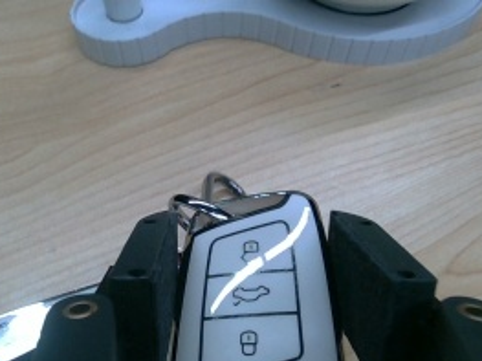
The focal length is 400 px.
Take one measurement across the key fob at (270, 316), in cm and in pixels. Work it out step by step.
Physical span ≈ 3.3 cm
Opposite edges: (178, 316), (332, 316)
Span in pixels = 332 - 178 = 154 px
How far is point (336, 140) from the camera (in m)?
0.190
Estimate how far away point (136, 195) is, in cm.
17.5
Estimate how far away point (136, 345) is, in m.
0.076
